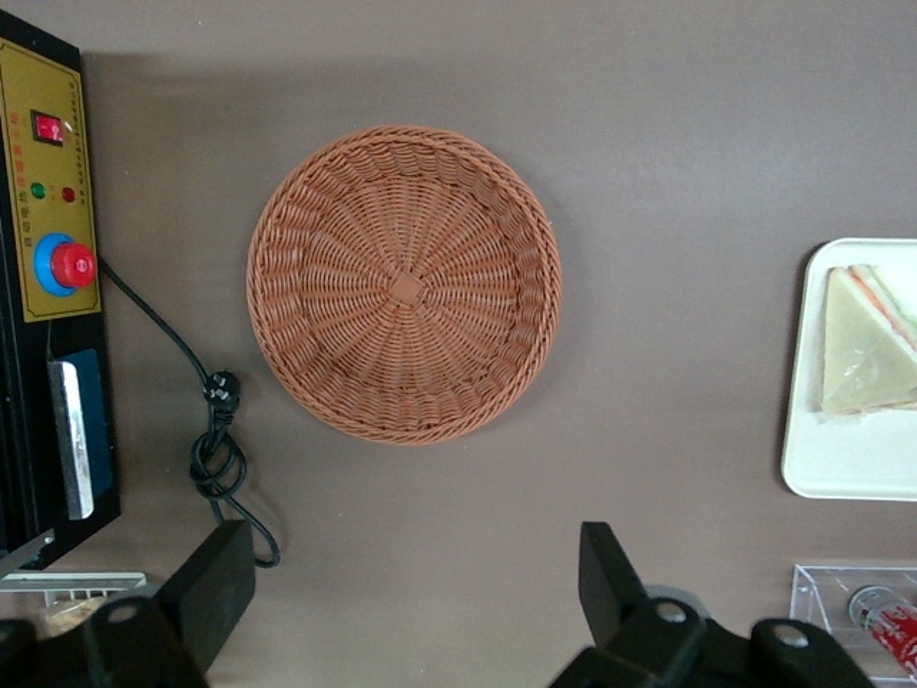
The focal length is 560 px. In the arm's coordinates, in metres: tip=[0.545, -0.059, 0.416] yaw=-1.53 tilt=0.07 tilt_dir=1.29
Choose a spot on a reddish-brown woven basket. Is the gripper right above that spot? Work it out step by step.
Reddish-brown woven basket: pixel (404, 287)
Spot straight below the gripper: (473, 346)
Offset right in the picture ≈ -0.069 m
Offset up in the picture ≈ 0.059 m
Picture right, in the arm's axes = (cos(yaw), sin(yaw)) = (cos(-1.53), sin(-1.53)) = (0.041, -0.999)
Picture up, in the arm's axes = (-sin(yaw), cos(yaw)) = (0.999, 0.041)
Move = offset right * picture right + offset up * picture up = -0.069 * (0.041, -0.999) + 0.059 * (0.999, 0.041) = (0.056, 0.071) m
Target = tip + move = (0.545, -0.059) + (0.056, 0.071) = (0.601, 0.012) m
Distance to move = sqrt(0.056^2 + 0.071^2) = 0.090 m
Lined up (within 0.02 m)? 0.090 >= 0.02, so no
